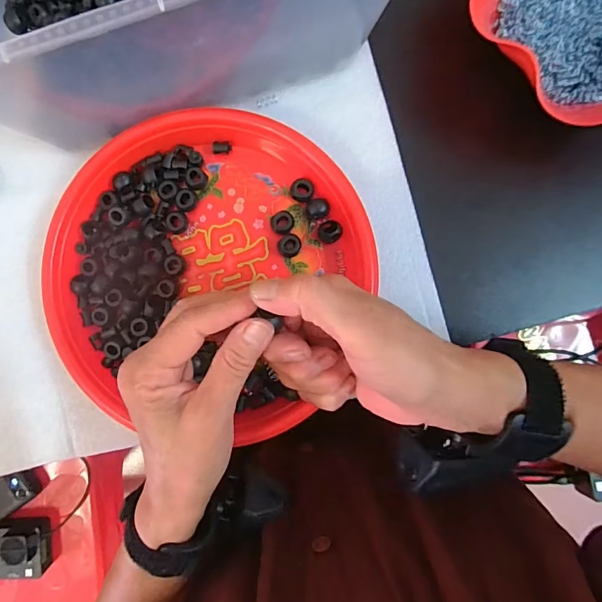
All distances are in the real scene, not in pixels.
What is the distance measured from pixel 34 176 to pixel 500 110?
15.11 inches

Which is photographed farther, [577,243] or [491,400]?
[577,243]

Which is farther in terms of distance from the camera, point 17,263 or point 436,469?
point 17,263

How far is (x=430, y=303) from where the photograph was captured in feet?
1.079

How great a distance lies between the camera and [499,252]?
375 millimetres

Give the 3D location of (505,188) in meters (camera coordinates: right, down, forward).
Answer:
(0.163, -0.095, 0.368)

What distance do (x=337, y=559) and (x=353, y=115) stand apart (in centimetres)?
30.9

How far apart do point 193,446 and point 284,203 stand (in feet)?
0.616

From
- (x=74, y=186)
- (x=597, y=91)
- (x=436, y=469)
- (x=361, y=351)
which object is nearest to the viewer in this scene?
(x=361, y=351)

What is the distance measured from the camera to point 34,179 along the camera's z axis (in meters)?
0.308

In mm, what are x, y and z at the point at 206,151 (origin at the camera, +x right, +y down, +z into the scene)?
(-76, -118, 312)

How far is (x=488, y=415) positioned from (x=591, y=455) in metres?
0.061

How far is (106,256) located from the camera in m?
0.300

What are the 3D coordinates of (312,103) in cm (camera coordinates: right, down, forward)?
(0.6, -15.7, 32.4)

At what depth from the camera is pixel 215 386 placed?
20.7 cm

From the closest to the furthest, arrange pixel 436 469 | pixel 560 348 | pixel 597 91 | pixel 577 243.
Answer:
pixel 436 469 → pixel 597 91 → pixel 577 243 → pixel 560 348

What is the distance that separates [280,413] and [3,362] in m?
0.230

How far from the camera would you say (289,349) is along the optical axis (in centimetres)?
21.9

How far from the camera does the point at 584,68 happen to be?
32.0 centimetres

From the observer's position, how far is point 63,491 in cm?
59.3

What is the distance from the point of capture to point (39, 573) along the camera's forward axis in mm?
550

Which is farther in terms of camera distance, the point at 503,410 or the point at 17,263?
the point at 17,263

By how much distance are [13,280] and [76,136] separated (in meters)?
0.129
